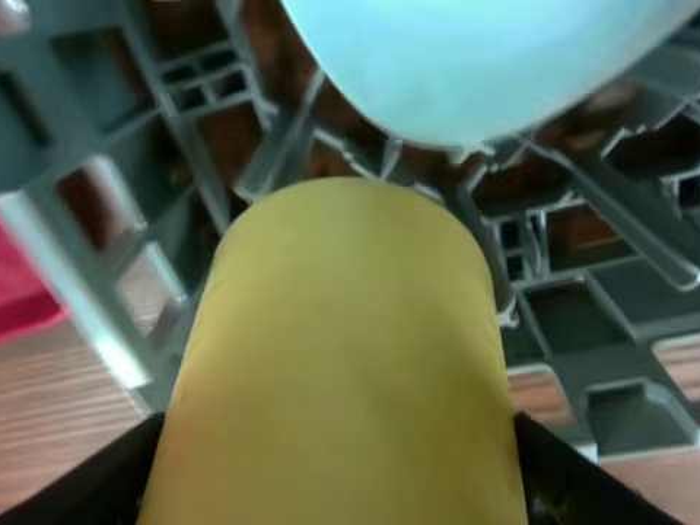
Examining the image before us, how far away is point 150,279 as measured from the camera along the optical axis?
16.5 centimetres

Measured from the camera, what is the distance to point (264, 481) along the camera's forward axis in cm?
6.4

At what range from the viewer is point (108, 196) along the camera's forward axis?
145 mm

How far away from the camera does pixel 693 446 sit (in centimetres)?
15.2

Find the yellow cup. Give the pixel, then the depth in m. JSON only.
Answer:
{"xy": [344, 336], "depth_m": 0.077}

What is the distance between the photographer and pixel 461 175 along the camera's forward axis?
20.7cm

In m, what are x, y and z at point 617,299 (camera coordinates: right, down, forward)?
(0.112, 0.016, 0.200)

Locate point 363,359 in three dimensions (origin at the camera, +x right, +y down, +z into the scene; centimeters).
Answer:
(0.2, 1.5, 7.5)

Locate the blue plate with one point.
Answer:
(476, 59)

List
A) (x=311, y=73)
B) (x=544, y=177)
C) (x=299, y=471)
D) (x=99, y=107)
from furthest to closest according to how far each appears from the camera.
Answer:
(x=544, y=177)
(x=311, y=73)
(x=99, y=107)
(x=299, y=471)

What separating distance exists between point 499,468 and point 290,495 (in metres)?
0.035

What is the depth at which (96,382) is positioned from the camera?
0.284m

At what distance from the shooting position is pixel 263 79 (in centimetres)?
18.2

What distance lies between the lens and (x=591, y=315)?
8.04 inches

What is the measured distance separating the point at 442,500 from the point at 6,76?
0.136m

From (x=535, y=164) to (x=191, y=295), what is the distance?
15.2 cm

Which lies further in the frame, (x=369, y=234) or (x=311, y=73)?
(x=311, y=73)

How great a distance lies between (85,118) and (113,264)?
4.5cm

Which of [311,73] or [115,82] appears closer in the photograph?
[115,82]
